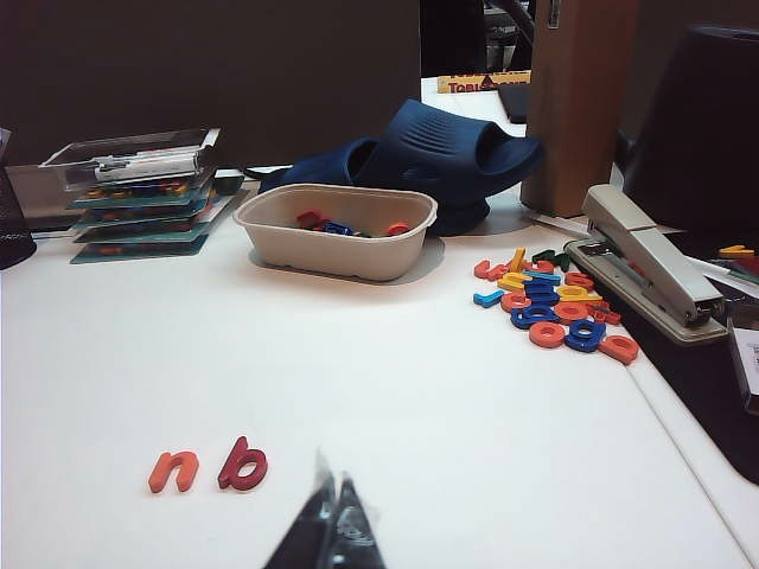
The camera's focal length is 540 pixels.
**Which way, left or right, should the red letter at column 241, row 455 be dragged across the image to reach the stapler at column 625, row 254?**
Right.

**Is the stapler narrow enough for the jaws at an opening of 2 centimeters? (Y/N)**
N.

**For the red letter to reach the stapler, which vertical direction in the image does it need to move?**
Up.

